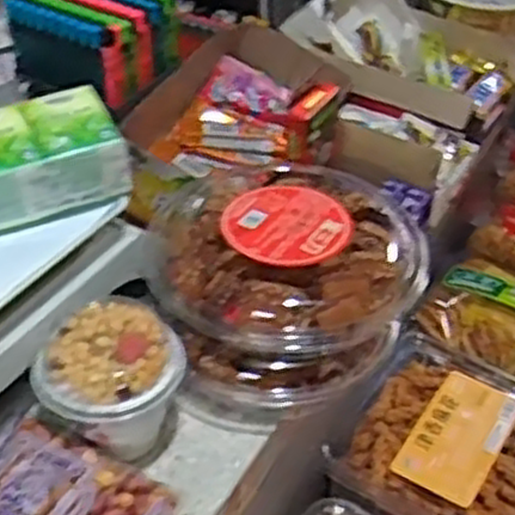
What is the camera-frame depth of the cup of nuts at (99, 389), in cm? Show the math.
Opposite edges: (37, 353), (162, 435)
Real span across the line of sight ~ 10.1 cm
Span in the image = sqrt((162 - 37)**2 + (435 - 353)**2) = 149 px
Focal length ~ 880 px
Distance from the camera = focal length * real span / span in the image = 880 * 10.1 / 149 = 59.7 cm
